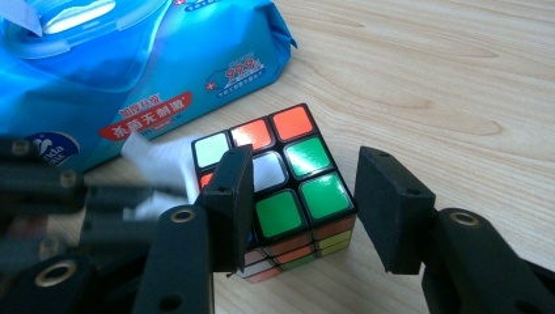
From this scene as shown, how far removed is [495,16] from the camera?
0.219 meters

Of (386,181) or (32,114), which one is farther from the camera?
(32,114)

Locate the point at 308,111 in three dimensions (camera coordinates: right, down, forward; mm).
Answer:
(13, -18, 116)

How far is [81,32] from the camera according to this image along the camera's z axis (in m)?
0.161

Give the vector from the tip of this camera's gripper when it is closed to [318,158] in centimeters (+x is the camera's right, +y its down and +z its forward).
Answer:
(0.6, -0.6, -1.3)

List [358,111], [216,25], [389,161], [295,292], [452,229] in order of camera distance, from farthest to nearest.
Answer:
[358,111] → [216,25] → [295,292] → [389,161] → [452,229]

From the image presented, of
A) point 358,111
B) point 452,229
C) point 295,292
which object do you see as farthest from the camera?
point 358,111

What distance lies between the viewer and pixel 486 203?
14.9 cm

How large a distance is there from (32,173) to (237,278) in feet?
0.329

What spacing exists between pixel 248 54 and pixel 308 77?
0.177 feet

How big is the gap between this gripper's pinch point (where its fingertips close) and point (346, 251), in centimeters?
6.2

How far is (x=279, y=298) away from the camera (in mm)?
141

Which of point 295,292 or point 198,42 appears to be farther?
point 198,42

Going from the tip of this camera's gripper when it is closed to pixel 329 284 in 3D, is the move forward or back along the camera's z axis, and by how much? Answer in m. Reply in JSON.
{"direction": "forward", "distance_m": 0.028}

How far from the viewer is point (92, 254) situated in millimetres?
96

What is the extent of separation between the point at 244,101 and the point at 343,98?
7.2cm

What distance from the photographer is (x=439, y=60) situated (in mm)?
204

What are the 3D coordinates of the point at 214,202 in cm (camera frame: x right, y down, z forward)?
(-1.5, 1.1, 7.0)

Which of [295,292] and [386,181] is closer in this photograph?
[386,181]

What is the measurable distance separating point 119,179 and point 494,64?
0.882 ft

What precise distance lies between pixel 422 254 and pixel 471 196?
104mm

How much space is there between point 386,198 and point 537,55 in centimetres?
20.4

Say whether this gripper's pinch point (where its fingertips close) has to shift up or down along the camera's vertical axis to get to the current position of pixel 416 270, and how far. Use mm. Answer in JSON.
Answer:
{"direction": "down", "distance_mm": 24}

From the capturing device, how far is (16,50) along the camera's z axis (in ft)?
0.514

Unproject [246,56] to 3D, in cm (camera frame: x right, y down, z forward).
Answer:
(-2.0, -6.4, 18.3)

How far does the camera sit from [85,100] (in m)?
0.158

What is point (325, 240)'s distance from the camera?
0.105m
